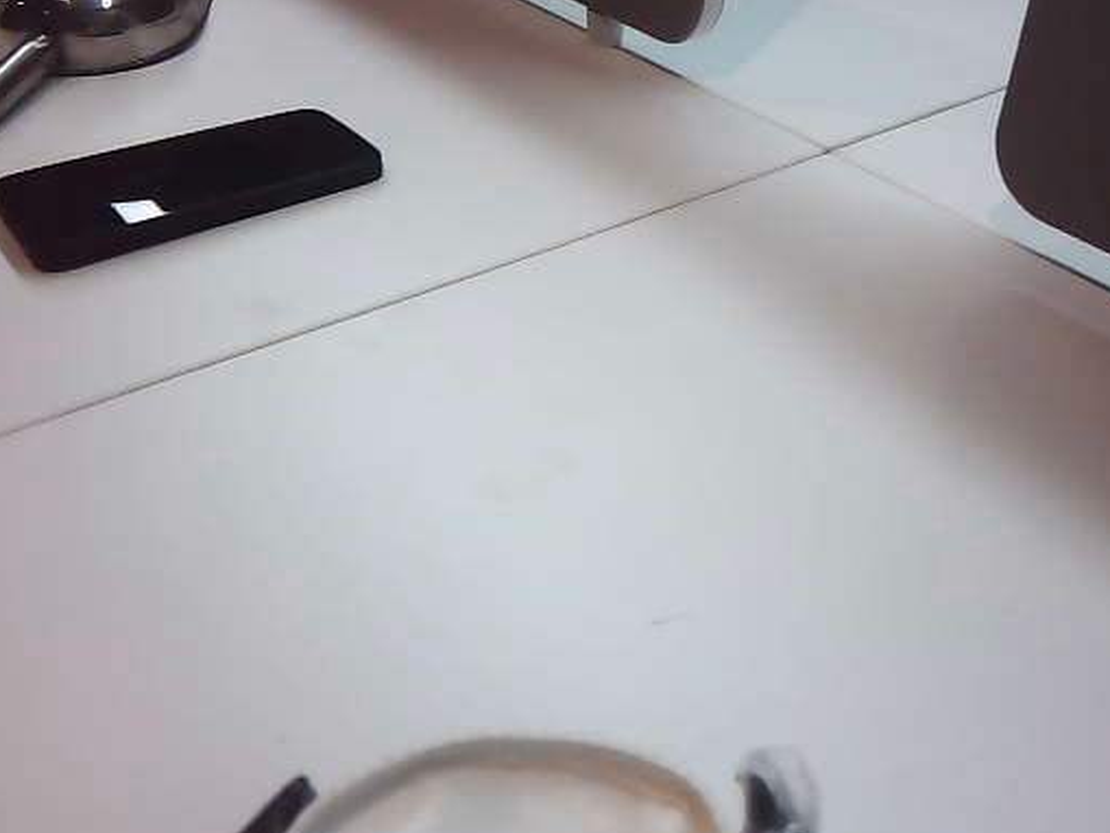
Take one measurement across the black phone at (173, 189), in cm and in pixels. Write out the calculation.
True size ≈ 16.1 cm
Endpoints: (9, 230), (365, 142)
Size in pixels = sqrt((365 - 9)^2 + (230 - 142)^2) = 367 px
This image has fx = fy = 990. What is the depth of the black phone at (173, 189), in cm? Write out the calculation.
Distance = focal length * true size / size in pixels = 990 * 16.1 / 367 = 43.4 cm
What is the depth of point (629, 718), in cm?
26.3
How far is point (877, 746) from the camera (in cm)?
26.0
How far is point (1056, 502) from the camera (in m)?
0.333
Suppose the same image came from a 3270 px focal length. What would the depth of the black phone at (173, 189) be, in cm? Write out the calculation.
Distance = focal length * true size / size in pixels = 3270 * 16.1 / 367 = 143.5 cm
